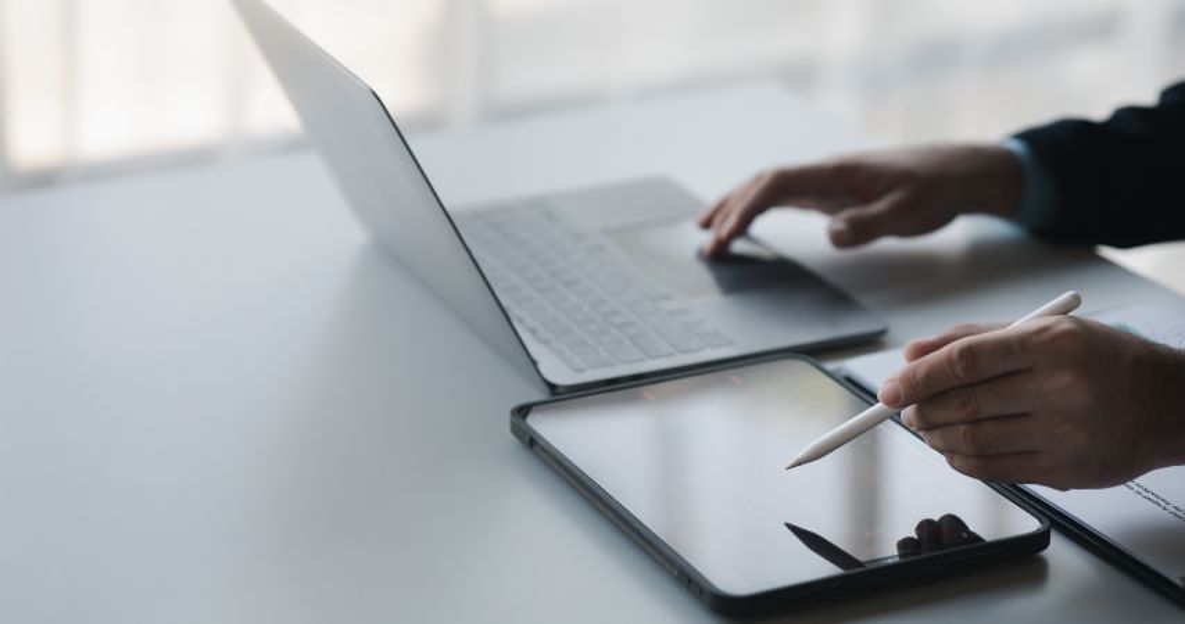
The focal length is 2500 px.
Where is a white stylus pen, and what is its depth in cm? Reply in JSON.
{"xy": [885, 412], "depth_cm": 112.3}
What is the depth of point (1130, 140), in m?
1.494
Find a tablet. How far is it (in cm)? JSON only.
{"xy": [752, 498], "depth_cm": 112.7}
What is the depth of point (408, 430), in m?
1.218
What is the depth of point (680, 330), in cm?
131.0
